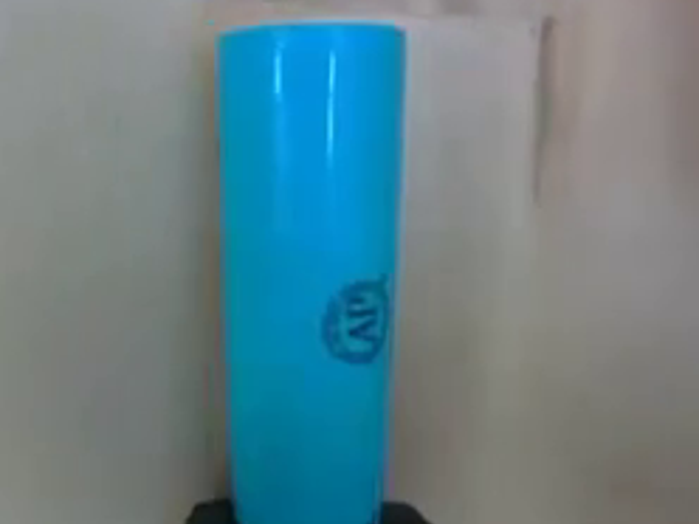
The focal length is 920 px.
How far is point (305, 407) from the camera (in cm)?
9.1
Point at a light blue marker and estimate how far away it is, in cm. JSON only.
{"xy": [311, 74], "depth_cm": 8.2}
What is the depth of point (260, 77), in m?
0.083
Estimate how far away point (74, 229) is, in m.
0.099
